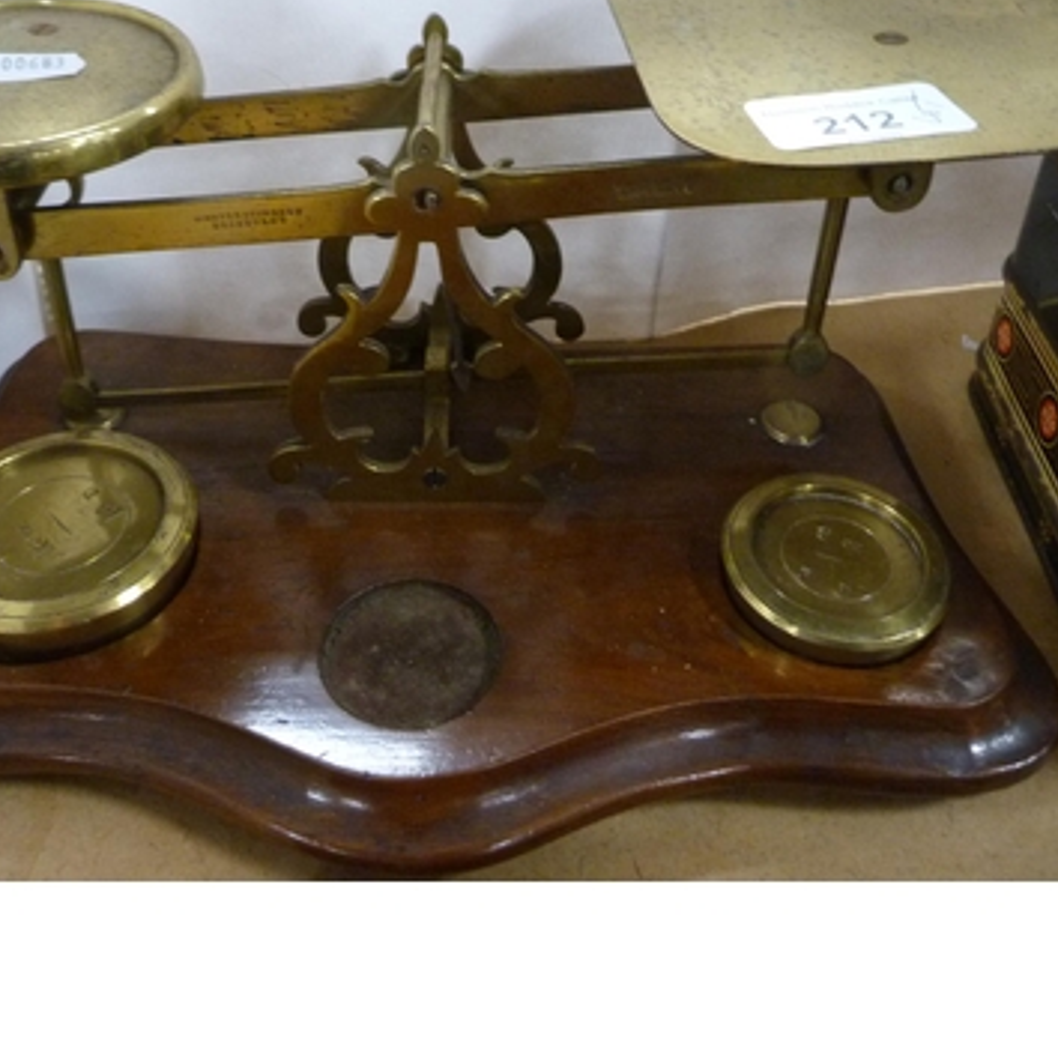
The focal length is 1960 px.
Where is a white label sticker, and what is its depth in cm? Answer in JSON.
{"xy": [856, 118], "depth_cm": 41.6}
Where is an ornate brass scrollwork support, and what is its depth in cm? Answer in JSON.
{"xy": [437, 330], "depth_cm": 50.7}
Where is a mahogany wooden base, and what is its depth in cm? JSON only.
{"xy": [542, 584], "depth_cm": 47.3}
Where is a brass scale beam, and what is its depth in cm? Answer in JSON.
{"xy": [419, 216], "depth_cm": 44.7}
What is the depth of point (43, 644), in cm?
45.0
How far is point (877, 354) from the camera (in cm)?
59.1
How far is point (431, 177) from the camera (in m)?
0.442
